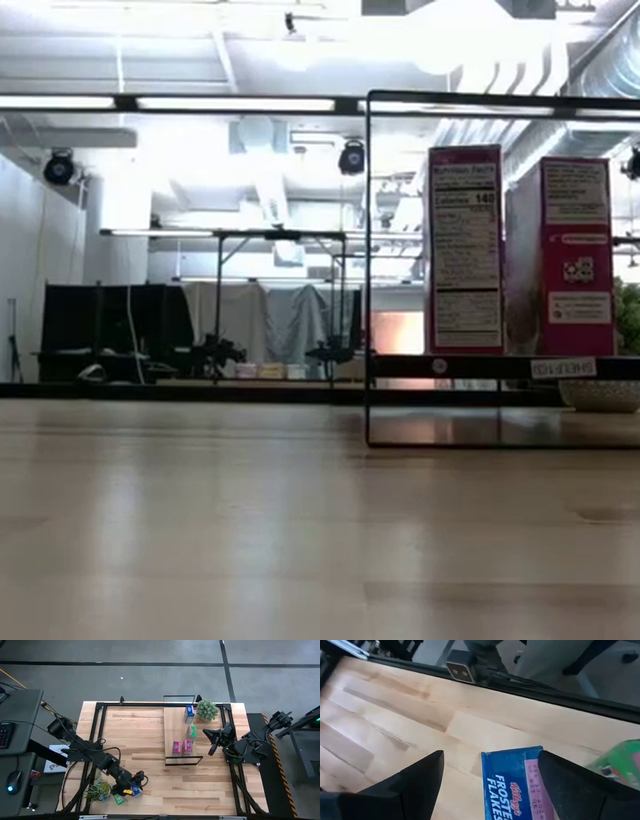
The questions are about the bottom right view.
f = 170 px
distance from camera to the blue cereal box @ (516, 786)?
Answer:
Around 11.8 cm
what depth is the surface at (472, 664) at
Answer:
Around 25.3 cm
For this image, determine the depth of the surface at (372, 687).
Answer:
Around 39.2 cm
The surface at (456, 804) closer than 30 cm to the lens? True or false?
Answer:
True
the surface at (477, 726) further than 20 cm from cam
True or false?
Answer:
True
